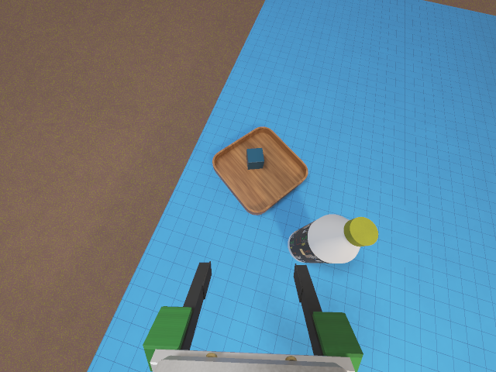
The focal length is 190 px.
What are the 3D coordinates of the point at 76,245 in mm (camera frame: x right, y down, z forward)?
(-918, 317, 1030)

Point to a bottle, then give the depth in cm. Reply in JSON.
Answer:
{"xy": [331, 240], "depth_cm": 23.2}

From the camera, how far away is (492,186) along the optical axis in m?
0.461

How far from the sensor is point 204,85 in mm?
1481

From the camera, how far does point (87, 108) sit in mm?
1359

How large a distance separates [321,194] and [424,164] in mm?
283

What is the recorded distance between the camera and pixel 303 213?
41.8cm

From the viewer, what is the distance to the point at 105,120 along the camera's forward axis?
4.355 feet

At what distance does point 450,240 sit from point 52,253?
159.4cm

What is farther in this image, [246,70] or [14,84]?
[14,84]

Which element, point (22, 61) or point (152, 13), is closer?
point (22, 61)

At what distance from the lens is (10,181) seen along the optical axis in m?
1.142

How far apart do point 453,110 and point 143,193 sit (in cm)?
137.2

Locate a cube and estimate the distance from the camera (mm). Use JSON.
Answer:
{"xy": [254, 158], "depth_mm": 419}

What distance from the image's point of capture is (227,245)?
1.271 feet

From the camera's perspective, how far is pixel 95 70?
4.900 ft

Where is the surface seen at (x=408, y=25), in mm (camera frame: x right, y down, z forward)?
(570, -567, 683)

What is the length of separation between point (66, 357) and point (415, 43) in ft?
6.127

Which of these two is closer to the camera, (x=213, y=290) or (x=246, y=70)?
(x=213, y=290)

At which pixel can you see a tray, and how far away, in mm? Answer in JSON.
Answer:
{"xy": [264, 178], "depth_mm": 440}
